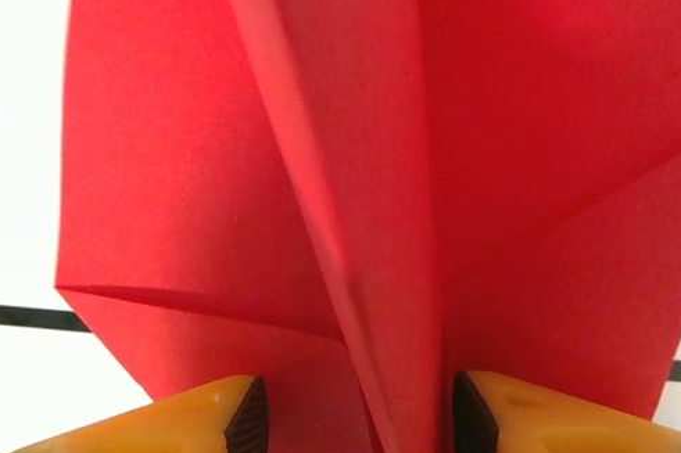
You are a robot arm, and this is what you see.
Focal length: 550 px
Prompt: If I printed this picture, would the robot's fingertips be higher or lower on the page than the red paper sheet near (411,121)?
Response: Lower.

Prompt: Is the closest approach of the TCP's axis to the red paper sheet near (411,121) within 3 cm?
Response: Nope.

